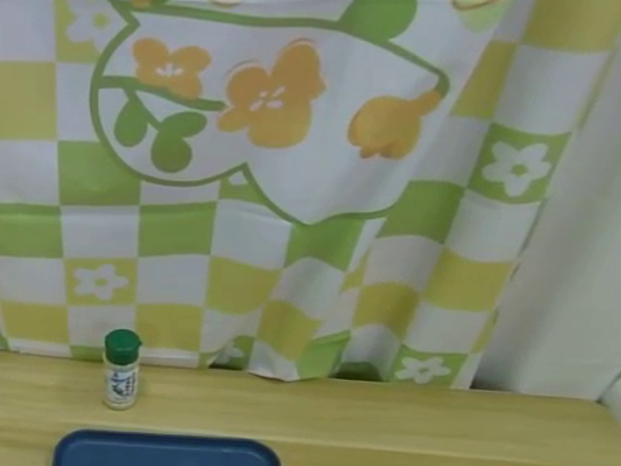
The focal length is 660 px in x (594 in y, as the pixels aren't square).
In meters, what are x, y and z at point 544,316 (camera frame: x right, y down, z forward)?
(0.231, 0.097, 0.766)

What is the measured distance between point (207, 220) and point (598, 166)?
1.100ft

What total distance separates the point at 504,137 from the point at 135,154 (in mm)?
300

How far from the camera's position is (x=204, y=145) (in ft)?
1.846

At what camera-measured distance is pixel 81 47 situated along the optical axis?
0.498 metres

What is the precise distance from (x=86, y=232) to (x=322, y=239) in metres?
0.220

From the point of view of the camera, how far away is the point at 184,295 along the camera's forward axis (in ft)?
2.214

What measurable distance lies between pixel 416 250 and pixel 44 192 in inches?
14.71

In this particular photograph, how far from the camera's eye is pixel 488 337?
30.29 inches

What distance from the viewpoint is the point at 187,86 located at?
20.35 inches

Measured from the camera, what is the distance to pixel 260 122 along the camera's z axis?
569mm

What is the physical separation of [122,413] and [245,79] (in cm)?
39.1

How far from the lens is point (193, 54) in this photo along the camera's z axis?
1.655 feet

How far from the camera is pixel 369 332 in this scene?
2.607 feet

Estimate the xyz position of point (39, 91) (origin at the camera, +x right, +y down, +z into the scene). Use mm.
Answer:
(-214, -129, 506)

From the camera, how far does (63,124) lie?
52.3cm

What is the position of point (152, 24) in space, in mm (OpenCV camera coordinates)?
(-117, -174, 496)

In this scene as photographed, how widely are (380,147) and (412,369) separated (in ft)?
1.069
